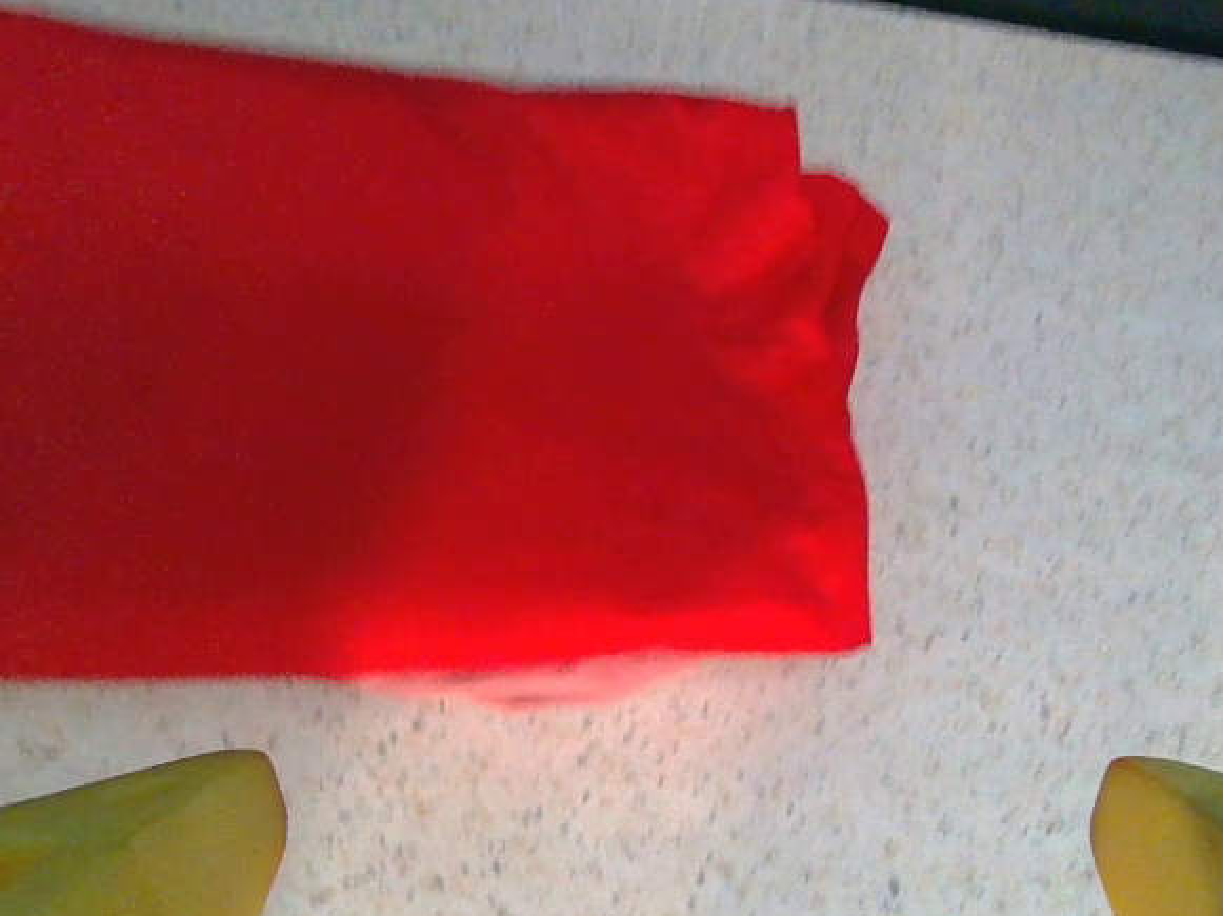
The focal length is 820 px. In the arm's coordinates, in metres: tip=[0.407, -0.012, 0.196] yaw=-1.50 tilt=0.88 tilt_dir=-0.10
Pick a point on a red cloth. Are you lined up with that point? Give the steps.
Red cloth: pixel (401, 371)
Going straight down, the gripper lands at: (574, 826)
Offset right in the picture ≈ -0.057 m
Offset up in the picture ≈ 0.112 m
Picture right, in the arm's axes = (cos(yaw), sin(yaw)) = (cos(-1.50), sin(-1.50)) = (0.071, -0.997)
Picture up, in the arm's axes = (-sin(yaw), cos(yaw)) = (0.997, 0.071)
Move = offset right · picture right + offset up · picture up = -0.057 · (0.071, -0.997) + 0.112 · (0.997, 0.071) = (0.108, 0.065) m
Target = tip + move = (0.407, -0.012) + (0.108, 0.065) = (0.515, 0.053) m
Length of the move = √(0.108² + 0.065²) = 0.126 m
Lined up (within 0.02 m)? 0.126 ≥ 0.02, so no
